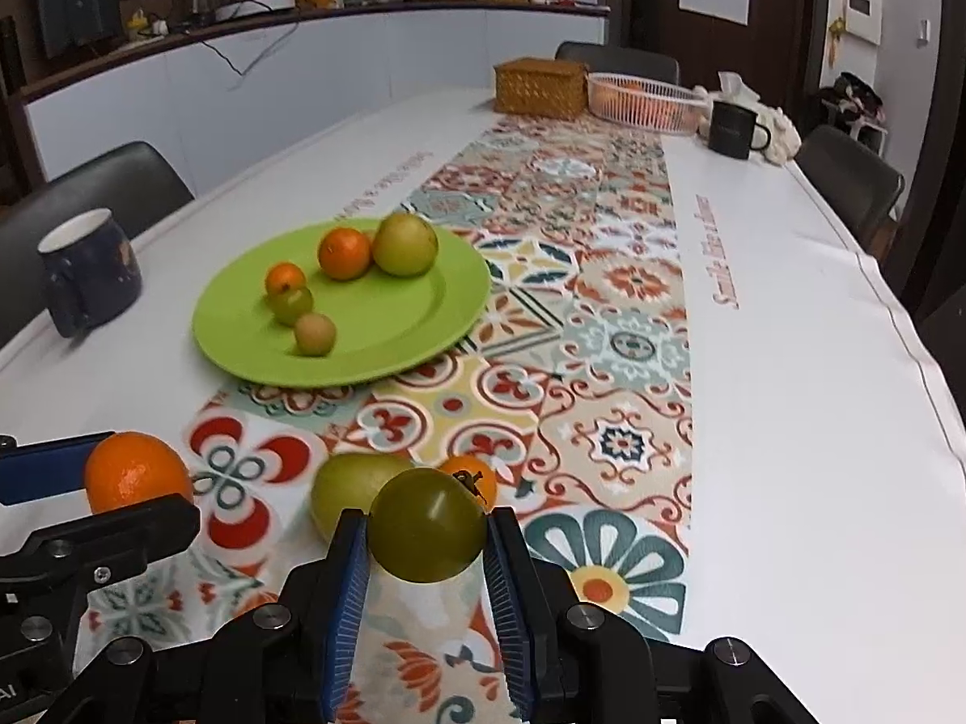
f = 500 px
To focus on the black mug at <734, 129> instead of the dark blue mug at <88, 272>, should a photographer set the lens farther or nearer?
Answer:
Farther
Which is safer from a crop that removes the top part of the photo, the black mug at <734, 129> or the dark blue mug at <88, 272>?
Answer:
The dark blue mug
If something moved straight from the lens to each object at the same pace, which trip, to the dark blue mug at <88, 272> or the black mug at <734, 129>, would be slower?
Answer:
The black mug
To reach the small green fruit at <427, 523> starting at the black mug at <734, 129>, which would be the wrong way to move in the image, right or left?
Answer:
Right
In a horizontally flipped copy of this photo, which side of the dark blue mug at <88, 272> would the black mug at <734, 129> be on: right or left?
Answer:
Left
